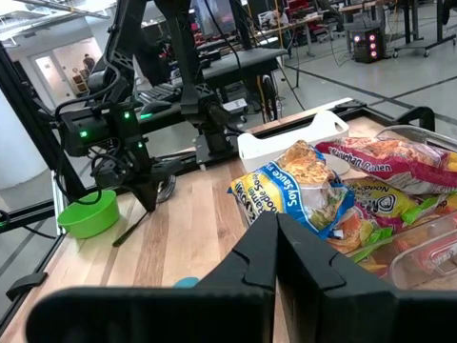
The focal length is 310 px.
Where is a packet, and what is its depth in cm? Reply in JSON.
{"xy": [420, 168], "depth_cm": 27.9}
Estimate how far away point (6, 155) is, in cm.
364.7
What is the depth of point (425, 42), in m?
4.560
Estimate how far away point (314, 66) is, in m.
5.539
